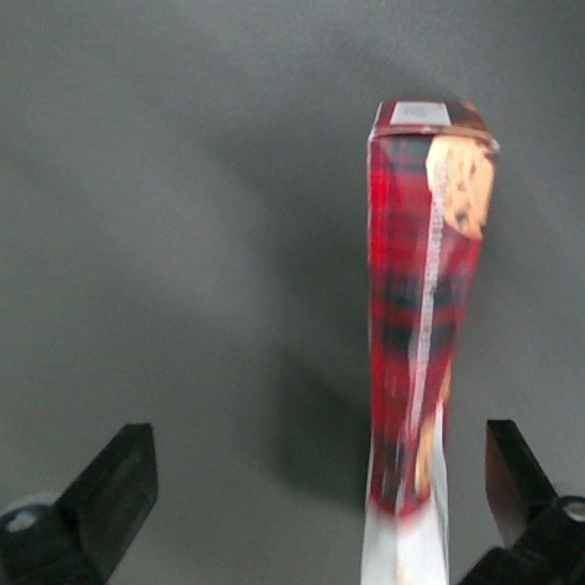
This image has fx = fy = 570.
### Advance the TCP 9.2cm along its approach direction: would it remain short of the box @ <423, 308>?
No.

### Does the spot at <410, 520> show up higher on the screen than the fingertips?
No.

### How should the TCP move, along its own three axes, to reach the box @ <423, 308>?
Move the gripper 1.4in right, 0.9in up and 1.5in forward.

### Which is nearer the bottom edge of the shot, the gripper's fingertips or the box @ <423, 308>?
The gripper's fingertips are closer to the bottom edge than the box @ <423, 308>.

